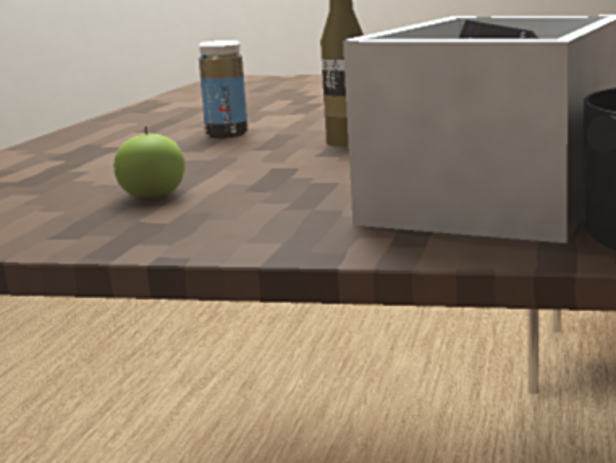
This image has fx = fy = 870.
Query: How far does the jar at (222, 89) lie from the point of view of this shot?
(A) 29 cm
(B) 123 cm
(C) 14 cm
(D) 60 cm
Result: B
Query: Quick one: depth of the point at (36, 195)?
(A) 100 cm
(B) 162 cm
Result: A
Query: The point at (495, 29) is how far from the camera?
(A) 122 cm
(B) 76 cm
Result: B
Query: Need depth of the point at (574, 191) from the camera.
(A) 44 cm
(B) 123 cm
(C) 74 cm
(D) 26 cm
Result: C
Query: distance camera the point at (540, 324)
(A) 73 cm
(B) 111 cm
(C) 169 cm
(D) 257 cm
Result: D
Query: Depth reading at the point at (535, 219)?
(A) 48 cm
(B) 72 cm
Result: B
